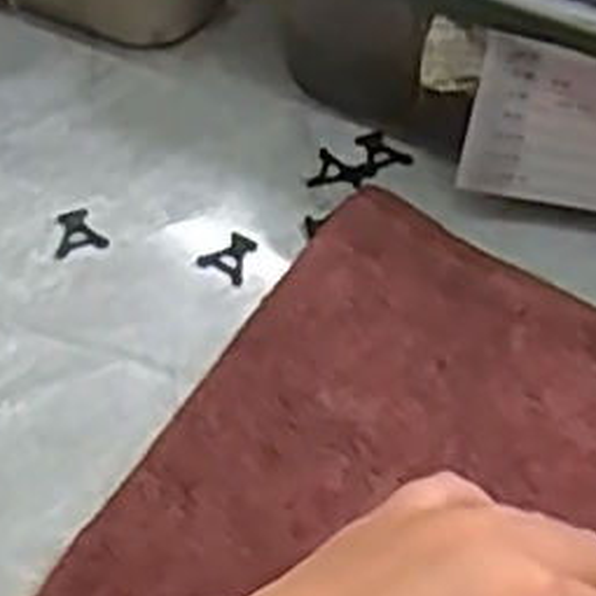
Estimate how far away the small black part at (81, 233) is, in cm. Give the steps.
Edge pixels: (58, 244), (109, 244)
Actual size ≈ 2.0 cm
Apparent size = 109 - 58 = 51 px
Focal length ≈ 1320 px
Distance from the camera = focal length * actual size / apparent size = 1320 * 2.0 / 51 = 51.8 cm
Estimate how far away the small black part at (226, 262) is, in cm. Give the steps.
Edge pixels: (196, 257), (243, 282)
Actual size ≈ 2.1 cm
Apparent size = sqrt((243 - 196)^2 + (282 - 257)^2) = 53 px
Distance from the camera = focal length * actual size / apparent size = 1320 * 2.1 / 53 = 52.3 cm
